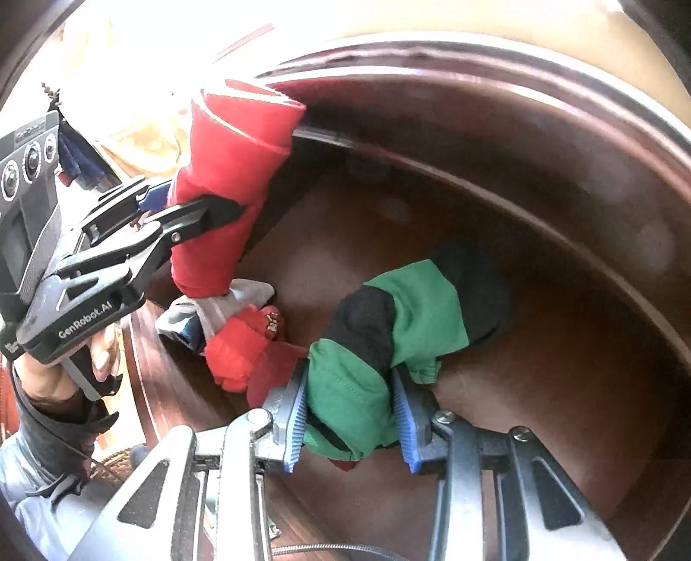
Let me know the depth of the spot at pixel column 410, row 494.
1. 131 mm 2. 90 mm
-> 1
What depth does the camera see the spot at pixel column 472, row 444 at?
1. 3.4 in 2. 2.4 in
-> 2
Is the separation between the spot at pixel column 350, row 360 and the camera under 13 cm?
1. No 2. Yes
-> 2
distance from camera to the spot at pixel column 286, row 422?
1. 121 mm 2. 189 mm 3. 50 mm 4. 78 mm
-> 4
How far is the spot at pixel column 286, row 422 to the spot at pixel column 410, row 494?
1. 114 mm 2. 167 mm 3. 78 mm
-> 1
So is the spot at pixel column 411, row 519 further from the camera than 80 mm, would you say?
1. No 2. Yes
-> 2
